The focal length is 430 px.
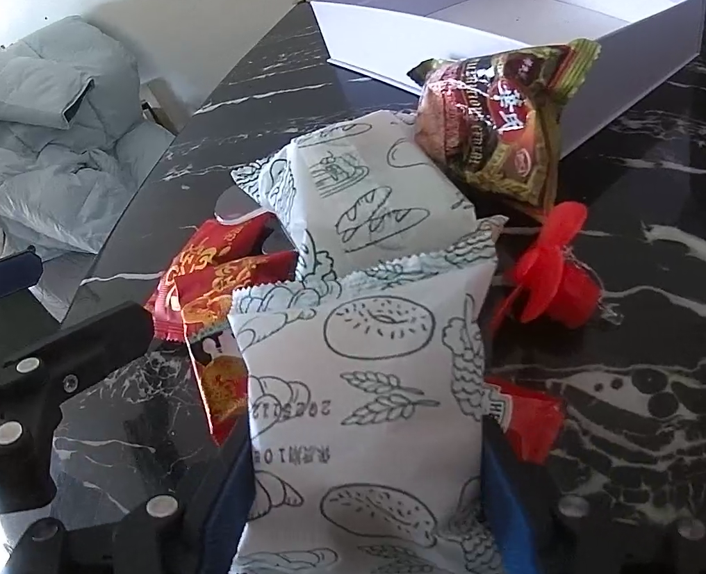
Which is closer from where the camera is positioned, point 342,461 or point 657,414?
point 342,461

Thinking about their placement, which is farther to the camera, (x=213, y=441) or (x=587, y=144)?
(x=587, y=144)

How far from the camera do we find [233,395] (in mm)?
149

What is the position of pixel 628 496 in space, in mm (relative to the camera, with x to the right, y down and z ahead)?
(88, 66, 103)

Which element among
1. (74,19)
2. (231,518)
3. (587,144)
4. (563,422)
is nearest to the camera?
(231,518)

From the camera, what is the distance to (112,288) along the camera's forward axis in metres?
0.240

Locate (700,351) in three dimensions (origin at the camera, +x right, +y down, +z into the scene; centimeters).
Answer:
(12.9, 2.2, 11.9)

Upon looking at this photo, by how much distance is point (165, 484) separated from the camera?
152mm

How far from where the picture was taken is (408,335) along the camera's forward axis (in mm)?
107

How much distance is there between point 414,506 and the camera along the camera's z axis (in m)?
0.088

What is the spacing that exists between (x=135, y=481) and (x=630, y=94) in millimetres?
331

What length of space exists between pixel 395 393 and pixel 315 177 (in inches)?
3.32

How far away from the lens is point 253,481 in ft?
0.307

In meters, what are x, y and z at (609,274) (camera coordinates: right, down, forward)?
(0.103, -0.006, 0.150)

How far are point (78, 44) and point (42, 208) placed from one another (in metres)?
0.388

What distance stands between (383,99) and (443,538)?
0.259 metres

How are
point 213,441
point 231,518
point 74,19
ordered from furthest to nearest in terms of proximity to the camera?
point 74,19, point 213,441, point 231,518

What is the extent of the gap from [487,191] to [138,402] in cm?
18.5

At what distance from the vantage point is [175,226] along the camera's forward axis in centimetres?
25.3

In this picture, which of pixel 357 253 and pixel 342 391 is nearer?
pixel 342 391

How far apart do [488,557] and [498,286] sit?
104 millimetres

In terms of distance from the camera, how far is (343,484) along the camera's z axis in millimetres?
91

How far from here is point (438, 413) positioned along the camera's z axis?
0.315ft
